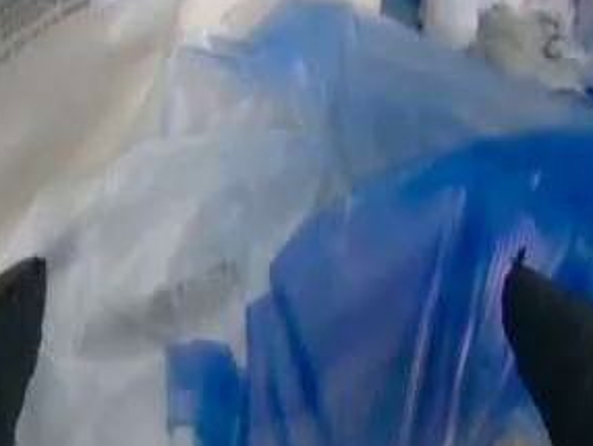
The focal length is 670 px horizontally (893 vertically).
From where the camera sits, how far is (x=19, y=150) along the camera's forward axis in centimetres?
40.7

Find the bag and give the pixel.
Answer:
(386, 312)

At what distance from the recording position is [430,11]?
3.419ft

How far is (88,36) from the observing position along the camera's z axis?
0.448 m

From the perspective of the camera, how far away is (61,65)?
0.427 m

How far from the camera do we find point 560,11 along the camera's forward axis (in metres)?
0.970

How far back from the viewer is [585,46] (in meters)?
0.947
